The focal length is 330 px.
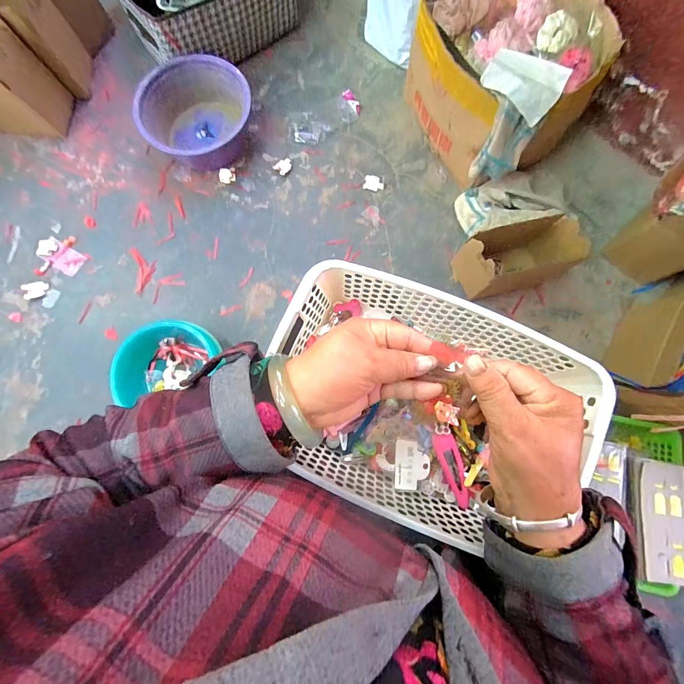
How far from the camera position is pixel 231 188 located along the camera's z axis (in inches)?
35.63

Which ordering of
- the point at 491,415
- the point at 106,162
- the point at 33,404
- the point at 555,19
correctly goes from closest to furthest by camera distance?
1. the point at 491,415
2. the point at 555,19
3. the point at 33,404
4. the point at 106,162

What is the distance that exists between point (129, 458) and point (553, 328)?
0.916m

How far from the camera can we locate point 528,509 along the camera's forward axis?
0.211m

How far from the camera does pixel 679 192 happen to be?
2.154 ft

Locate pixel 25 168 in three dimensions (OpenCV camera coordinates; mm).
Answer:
(-855, -470, 899)

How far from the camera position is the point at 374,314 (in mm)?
391

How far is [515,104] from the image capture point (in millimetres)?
639

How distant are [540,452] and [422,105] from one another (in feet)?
3.053

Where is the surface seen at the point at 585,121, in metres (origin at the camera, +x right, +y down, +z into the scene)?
(0.663, -0.600, 0.906)

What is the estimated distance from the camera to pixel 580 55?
68.3 centimetres

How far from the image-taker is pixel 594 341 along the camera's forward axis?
82.1 centimetres

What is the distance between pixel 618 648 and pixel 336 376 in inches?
9.32

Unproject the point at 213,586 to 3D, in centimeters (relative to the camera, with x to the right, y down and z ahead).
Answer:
(-6.4, 12.2, 16.6)

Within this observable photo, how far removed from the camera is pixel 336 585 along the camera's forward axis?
7.28 inches

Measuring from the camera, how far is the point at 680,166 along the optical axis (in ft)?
2.228

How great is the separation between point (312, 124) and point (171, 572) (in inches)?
42.06

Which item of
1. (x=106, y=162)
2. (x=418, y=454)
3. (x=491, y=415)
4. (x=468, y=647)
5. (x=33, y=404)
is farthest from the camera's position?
(x=106, y=162)

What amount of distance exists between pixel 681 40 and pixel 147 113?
125.3cm

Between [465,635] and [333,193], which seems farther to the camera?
[333,193]

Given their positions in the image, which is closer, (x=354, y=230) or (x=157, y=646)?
(x=157, y=646)

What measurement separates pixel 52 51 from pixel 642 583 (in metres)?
1.797

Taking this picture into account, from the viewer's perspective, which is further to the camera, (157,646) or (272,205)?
(272,205)
